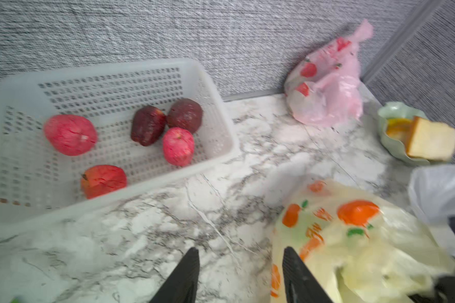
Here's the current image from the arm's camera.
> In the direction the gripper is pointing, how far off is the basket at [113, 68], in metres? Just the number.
0.314
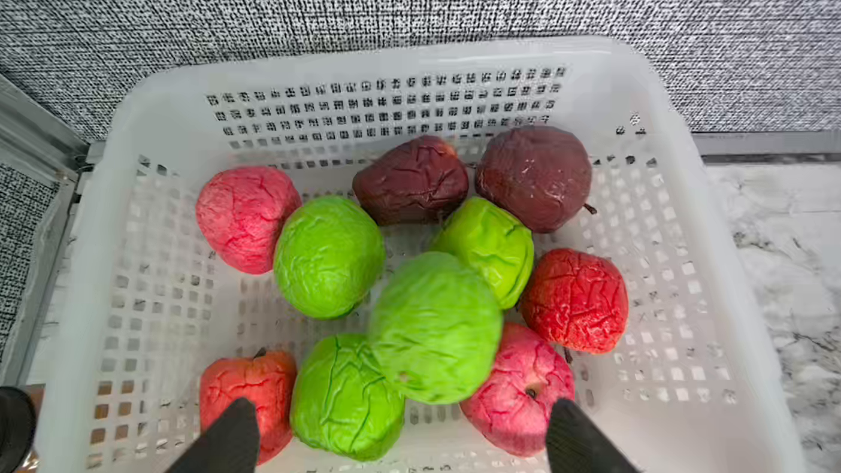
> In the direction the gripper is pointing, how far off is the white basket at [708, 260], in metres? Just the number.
0.116
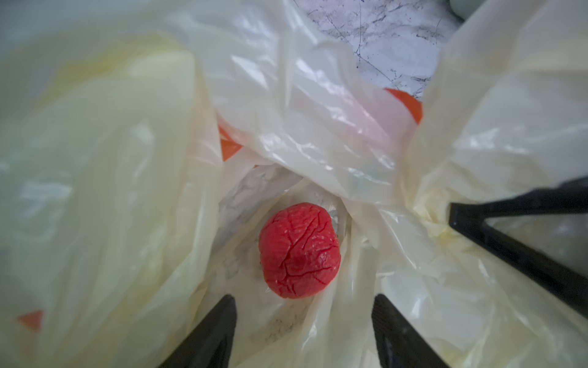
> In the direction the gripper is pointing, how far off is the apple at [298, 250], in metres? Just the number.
0.044
